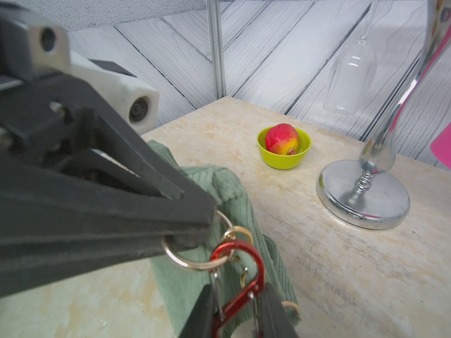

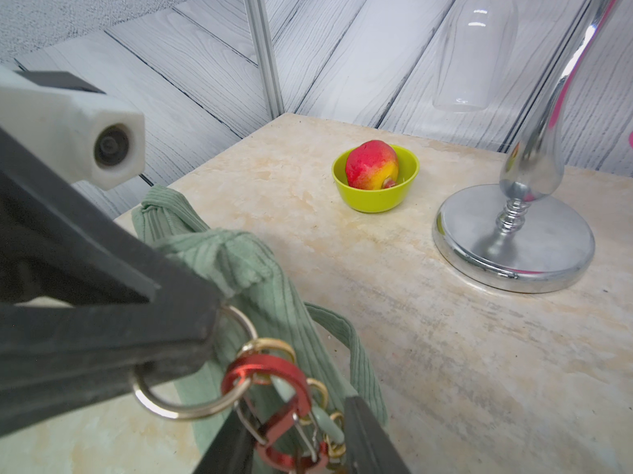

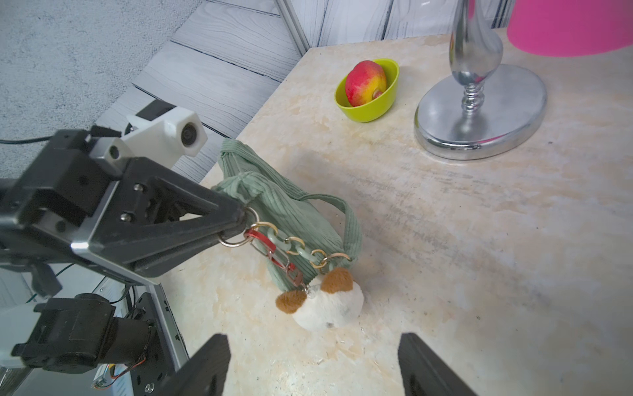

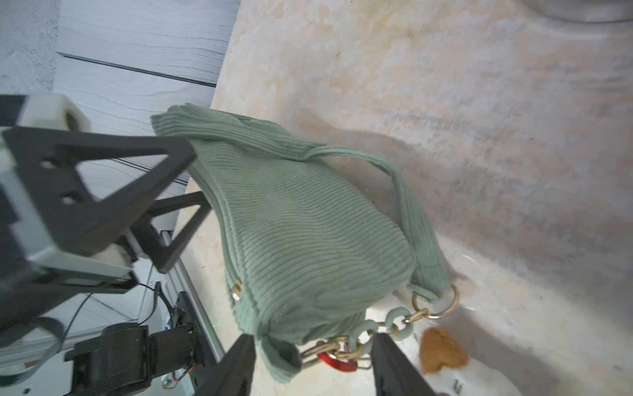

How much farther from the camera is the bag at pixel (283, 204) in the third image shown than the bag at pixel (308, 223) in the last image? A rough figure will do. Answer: 4 centimetres
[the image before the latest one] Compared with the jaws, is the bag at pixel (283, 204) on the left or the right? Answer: left
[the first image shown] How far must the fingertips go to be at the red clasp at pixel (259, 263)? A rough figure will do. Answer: 2 centimetres
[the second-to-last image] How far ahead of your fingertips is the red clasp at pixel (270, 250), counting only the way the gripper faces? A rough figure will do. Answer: 7 centimetres
